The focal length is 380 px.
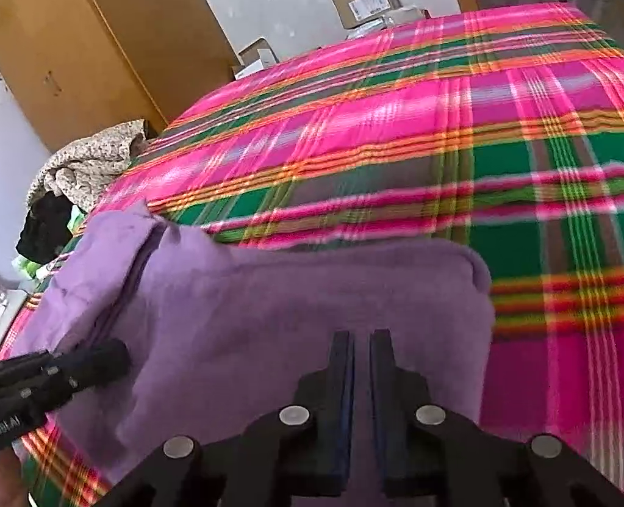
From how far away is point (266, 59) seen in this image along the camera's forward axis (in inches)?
54.21

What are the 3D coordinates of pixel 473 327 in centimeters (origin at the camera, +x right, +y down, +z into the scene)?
(5.6, 2.7, 12.2)

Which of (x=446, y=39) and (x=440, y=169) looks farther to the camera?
(x=446, y=39)

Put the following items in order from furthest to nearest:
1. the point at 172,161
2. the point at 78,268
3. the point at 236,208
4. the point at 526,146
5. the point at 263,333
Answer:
the point at 172,161, the point at 78,268, the point at 236,208, the point at 526,146, the point at 263,333

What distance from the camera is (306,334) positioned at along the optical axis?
15.7cm

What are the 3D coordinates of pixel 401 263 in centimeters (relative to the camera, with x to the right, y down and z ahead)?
(3.7, 0.4, 15.4)

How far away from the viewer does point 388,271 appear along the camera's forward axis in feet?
0.51

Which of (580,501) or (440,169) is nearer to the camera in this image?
(580,501)

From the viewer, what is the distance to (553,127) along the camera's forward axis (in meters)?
0.20

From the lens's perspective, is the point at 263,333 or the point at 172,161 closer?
the point at 263,333

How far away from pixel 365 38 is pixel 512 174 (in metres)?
0.47

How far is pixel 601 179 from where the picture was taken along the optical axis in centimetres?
15.9

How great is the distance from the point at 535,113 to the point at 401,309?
7.74 inches

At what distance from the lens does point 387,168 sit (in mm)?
253

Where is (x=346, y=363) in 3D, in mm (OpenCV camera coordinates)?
(10, 32, 105)

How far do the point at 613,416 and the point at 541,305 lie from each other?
5.9cm

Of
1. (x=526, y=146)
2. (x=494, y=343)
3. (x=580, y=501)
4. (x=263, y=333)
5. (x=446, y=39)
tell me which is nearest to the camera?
(x=580, y=501)

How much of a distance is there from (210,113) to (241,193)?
365 millimetres

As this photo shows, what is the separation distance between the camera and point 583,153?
17.7 cm

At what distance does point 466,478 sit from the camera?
58mm

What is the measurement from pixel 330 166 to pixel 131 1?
1.23 meters

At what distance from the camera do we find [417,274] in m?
0.15

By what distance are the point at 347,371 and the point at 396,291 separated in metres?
0.05
